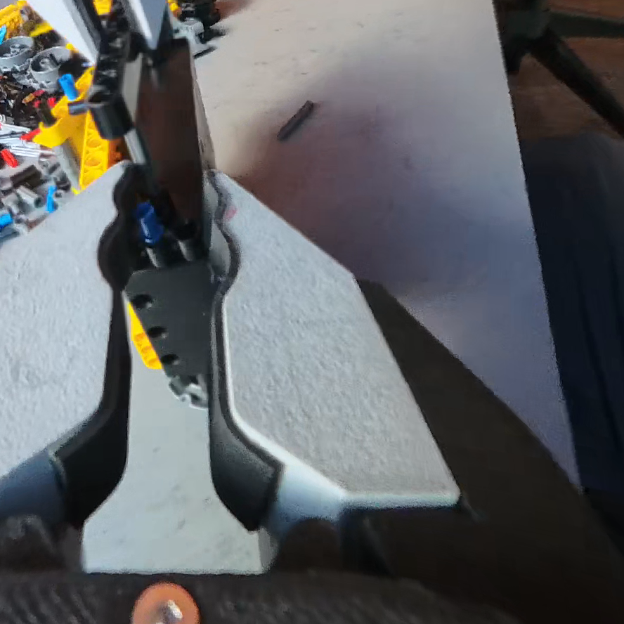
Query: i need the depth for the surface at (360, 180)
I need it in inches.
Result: About 11.0in
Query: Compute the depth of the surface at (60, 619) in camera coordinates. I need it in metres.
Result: About 0.050m
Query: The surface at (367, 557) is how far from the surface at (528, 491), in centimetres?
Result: About 2.0cm
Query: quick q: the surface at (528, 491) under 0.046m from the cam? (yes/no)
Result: No
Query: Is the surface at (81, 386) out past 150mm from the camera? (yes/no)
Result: No
